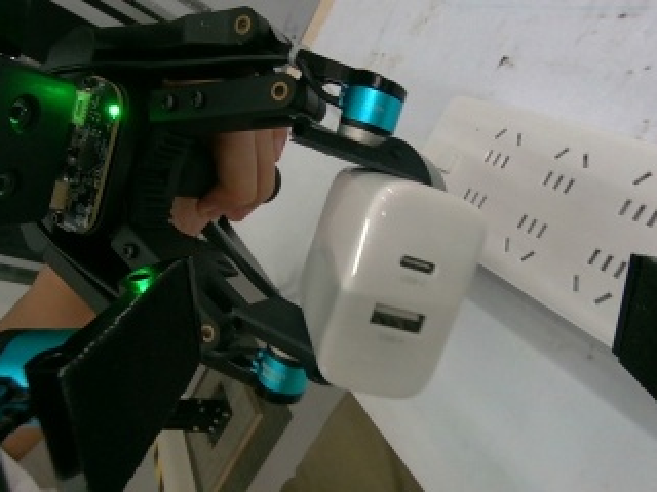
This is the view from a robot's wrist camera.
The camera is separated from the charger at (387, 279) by 7.5 centimeters.
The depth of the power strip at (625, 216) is 18.5 centimeters.
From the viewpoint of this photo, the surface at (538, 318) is 23.1 centimeters away.
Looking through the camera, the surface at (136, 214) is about 13.2 centimeters away.
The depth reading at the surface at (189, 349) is 11.5 centimeters.
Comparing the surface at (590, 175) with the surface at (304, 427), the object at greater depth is the surface at (304, 427).
